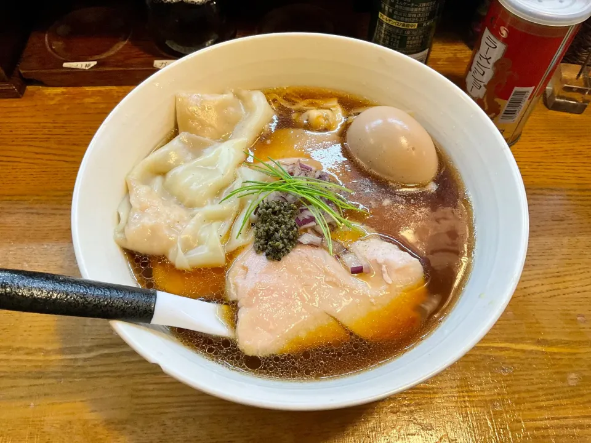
Find the depth of the chicken chashu slice located at (324, 297). Tell me briefly.
Answer: Roughly 28.2 centimeters from the viewpoint.
quick q: the green herb garnish located at (300, 191) farther from cam than the bowl rim? Yes or no?
Answer: yes
What's the depth to the spot at pixel (566, 107)? Tell me briefly.
Answer: The spot at pixel (566, 107) sits about 37.8 centimeters away.
